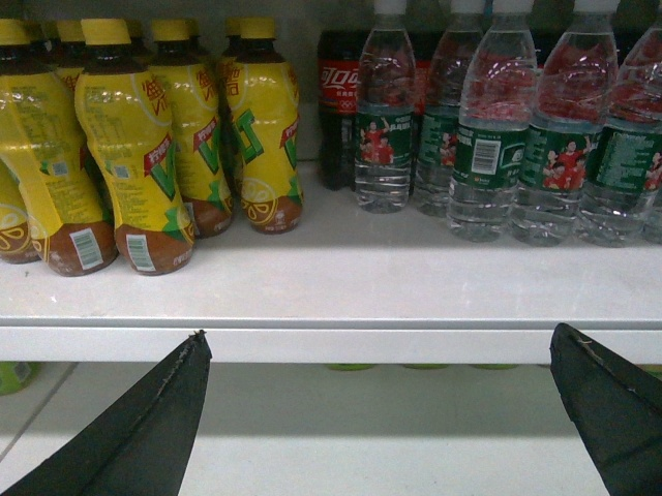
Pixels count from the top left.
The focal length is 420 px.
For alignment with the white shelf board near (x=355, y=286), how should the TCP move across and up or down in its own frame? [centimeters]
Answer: right: 0.5 centimeters, then down: 14.0 centimeters
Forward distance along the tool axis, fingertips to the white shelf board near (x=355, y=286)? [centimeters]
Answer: 22.8 centimeters
